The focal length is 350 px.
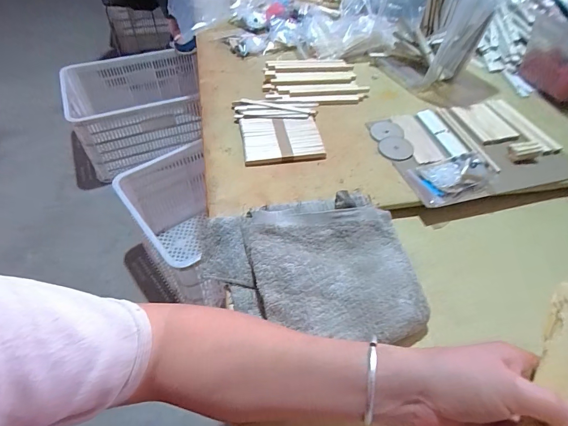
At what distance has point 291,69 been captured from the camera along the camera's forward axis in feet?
2.182

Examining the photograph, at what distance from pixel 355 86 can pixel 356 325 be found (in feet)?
1.555

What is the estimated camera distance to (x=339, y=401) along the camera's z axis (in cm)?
27.9

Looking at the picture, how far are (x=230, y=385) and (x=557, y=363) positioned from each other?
26.2 centimetres

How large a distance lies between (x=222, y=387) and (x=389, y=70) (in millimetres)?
686

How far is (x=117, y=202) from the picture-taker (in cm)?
148.1

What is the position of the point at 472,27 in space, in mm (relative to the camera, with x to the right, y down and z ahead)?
(351, -343, 656)

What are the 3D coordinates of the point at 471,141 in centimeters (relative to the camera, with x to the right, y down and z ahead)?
(30.9, -11.8, 58.2)

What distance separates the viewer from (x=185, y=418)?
53.3 centimetres

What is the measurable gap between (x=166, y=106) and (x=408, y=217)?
1.147m

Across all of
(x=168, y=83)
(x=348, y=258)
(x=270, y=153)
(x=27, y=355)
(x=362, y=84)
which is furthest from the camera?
(x=168, y=83)

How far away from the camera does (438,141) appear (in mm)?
591

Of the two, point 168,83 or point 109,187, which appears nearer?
point 109,187

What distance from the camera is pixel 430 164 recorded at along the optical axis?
1.759ft

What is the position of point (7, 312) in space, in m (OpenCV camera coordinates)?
(-0.177, 0.064, 0.227)

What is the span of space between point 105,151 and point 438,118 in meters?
1.275

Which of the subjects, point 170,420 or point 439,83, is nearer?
point 170,420

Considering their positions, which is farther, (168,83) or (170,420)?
(168,83)

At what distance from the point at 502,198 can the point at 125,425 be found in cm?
64.5

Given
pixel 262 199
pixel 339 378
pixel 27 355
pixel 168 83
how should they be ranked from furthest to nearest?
pixel 168 83
pixel 262 199
pixel 339 378
pixel 27 355

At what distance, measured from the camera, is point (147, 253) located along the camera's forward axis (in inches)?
52.69

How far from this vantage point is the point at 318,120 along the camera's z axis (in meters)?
0.610

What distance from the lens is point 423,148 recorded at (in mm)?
562
